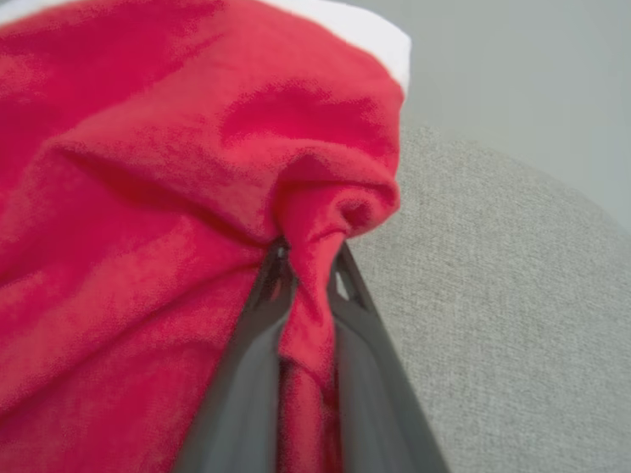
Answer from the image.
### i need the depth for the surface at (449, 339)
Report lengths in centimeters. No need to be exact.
19 cm.

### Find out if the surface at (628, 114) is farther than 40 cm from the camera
Yes.

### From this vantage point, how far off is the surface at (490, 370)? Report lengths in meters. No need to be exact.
0.19 m.

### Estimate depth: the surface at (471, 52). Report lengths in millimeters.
473 mm.

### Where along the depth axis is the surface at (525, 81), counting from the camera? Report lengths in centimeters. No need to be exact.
49 cm.

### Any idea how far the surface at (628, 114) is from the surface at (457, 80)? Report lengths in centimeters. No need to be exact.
20 cm.

